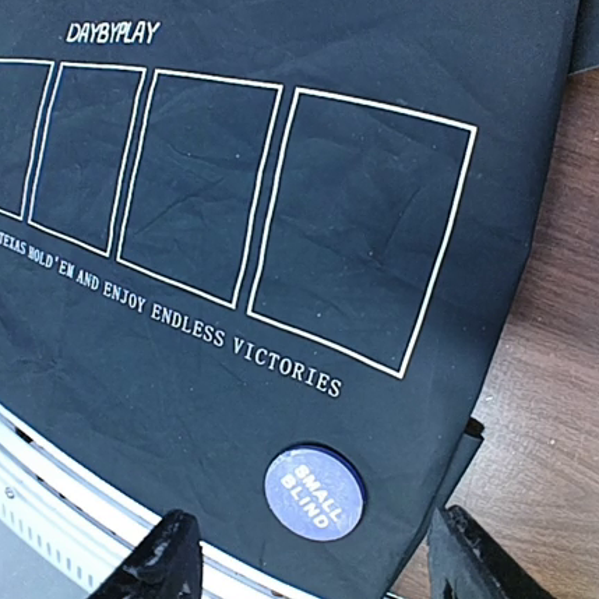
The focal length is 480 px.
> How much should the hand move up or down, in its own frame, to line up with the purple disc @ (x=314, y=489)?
Down 0.075 metres.
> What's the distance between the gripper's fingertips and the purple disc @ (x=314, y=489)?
0.110 metres.
